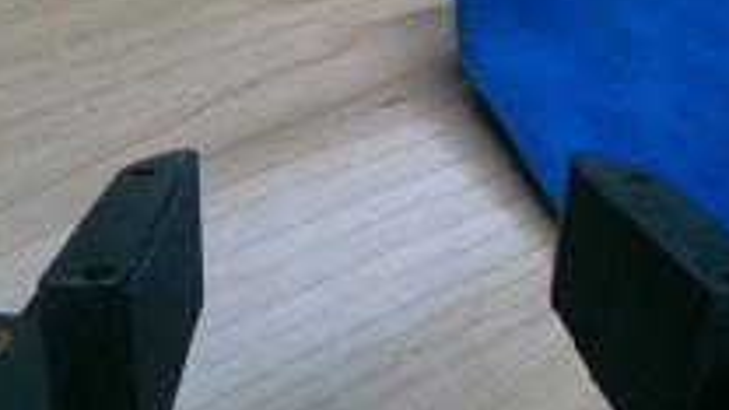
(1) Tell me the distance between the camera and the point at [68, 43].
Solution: 176 mm.
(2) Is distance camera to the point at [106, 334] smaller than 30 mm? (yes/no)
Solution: No.
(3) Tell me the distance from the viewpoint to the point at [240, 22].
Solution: 190 mm.
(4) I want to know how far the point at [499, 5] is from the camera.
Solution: 192 mm.
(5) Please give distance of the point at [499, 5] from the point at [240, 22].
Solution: 66 mm.
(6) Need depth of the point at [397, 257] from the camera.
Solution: 159 mm.
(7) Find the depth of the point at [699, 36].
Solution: 215 mm.
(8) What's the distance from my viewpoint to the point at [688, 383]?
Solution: 74 mm.
